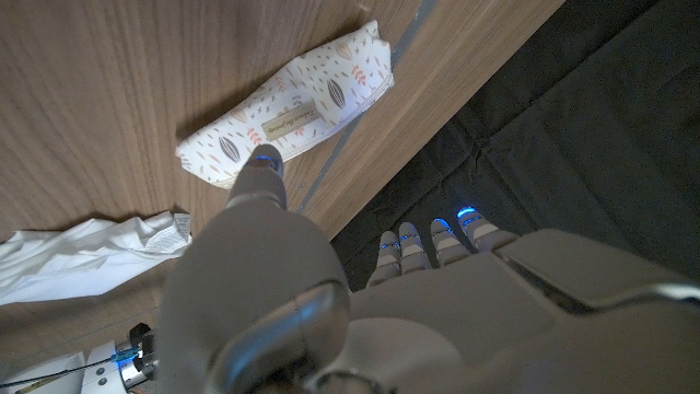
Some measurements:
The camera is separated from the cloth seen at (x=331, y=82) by 7.9 inches.
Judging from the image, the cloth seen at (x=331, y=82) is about 7.4 inches long.
